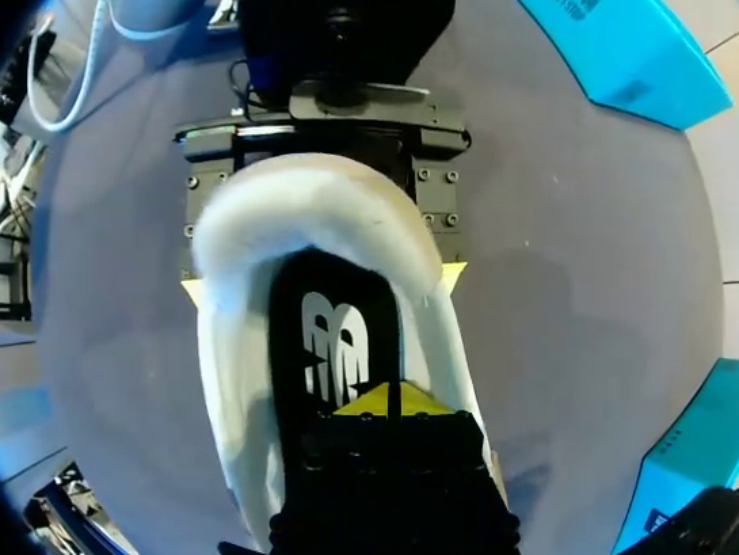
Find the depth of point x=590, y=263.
About 16.9 centimetres from the camera.
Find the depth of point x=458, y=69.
About 17.3 centimetres from the camera.
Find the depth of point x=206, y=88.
About 16.2 centimetres from the camera.
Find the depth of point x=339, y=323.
About 11.8 centimetres from the camera.
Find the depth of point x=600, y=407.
About 16.3 centimetres from the camera.
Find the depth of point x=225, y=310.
About 6.8 centimetres from the camera.
